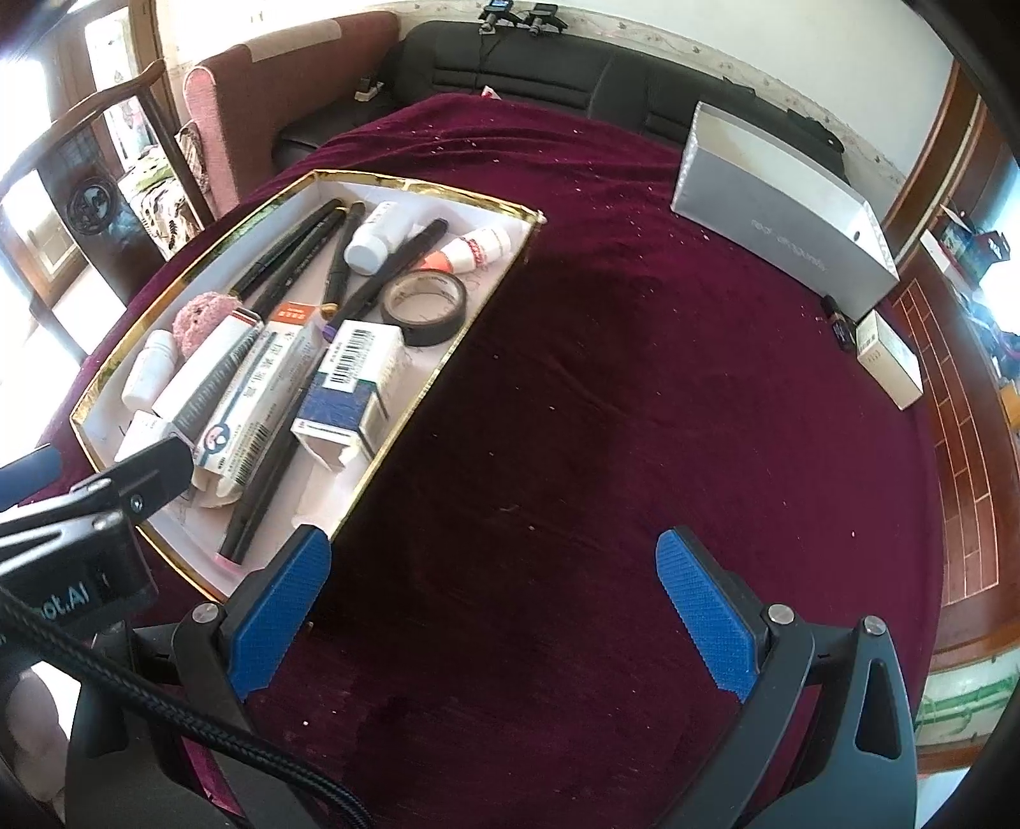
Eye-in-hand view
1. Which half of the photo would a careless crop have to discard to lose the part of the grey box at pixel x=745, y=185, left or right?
right
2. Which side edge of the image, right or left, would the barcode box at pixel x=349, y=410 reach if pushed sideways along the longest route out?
right
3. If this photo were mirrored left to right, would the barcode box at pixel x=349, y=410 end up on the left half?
no
